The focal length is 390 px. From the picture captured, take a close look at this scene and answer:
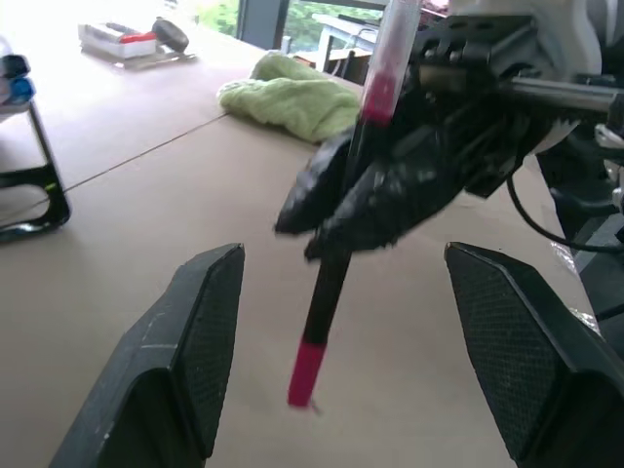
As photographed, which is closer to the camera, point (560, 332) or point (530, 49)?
point (560, 332)

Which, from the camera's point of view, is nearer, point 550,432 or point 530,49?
point 550,432

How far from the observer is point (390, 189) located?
98 mm

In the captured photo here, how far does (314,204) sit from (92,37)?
462mm

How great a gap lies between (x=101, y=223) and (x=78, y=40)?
332 millimetres

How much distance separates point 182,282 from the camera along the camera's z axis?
0.07 m

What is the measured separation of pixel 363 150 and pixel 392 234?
0.092 feet

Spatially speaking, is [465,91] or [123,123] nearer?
[465,91]

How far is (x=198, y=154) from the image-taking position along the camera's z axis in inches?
13.26

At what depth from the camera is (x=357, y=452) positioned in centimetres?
16.8

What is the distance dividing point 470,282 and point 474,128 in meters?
0.06

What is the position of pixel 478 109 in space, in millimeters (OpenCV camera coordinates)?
(55, -43, 127)

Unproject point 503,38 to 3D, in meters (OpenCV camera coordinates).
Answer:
(0.062, -0.065, 0.123)

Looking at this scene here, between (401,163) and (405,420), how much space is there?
13.8cm

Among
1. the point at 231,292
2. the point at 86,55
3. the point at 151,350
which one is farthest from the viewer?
the point at 86,55

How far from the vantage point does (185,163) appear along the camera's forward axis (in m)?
0.32

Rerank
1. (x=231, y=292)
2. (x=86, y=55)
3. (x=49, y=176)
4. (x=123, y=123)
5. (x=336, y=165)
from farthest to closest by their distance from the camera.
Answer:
(x=86, y=55) > (x=123, y=123) > (x=49, y=176) > (x=336, y=165) > (x=231, y=292)

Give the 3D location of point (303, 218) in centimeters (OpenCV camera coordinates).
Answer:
(-0.3, -0.6, 11.8)

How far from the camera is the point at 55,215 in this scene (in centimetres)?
21.6

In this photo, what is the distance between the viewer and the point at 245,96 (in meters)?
0.39

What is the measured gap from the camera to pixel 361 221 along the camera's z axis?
0.323ft

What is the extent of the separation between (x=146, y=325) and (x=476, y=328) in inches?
2.68

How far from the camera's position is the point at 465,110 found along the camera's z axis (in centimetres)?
12.7
